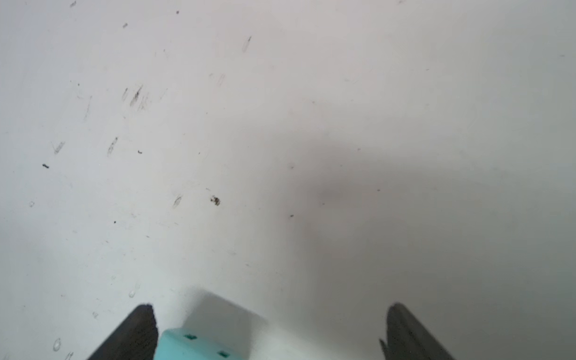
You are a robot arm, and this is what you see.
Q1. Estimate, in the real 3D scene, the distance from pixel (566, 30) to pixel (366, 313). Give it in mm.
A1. 212 mm

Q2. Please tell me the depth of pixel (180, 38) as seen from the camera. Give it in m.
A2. 0.231 m

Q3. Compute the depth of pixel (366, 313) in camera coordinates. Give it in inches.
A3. 6.7 in

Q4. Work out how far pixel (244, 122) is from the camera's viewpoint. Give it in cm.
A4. 20.5 cm

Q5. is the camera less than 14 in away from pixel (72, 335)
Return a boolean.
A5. true

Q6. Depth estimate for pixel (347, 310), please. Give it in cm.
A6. 17.0 cm

